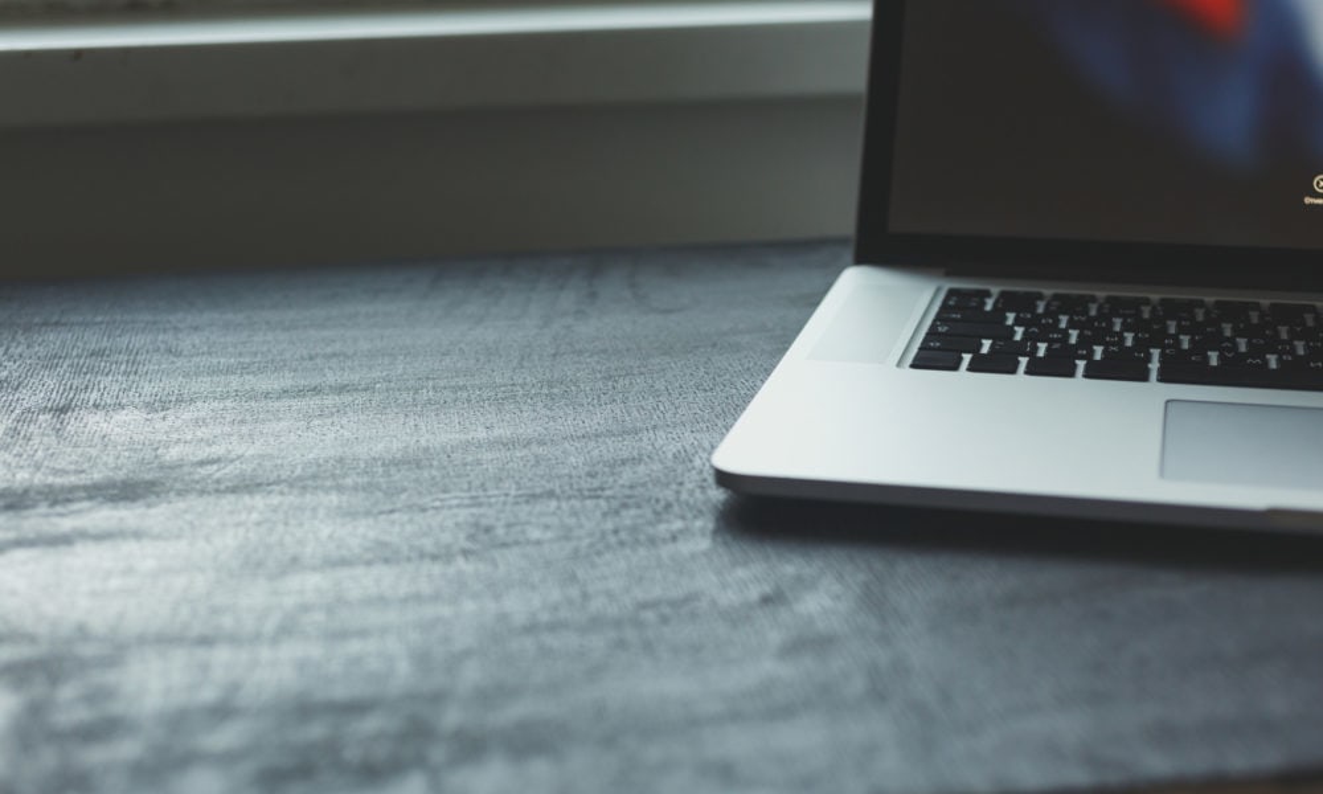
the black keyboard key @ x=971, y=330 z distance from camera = 73.5 cm.
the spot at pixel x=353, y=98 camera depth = 92.6 cm.
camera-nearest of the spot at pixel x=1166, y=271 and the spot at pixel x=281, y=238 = The spot at pixel x=1166, y=271.
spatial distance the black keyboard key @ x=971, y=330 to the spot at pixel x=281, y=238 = 35.9 cm.
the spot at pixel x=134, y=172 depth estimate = 93.6 cm.
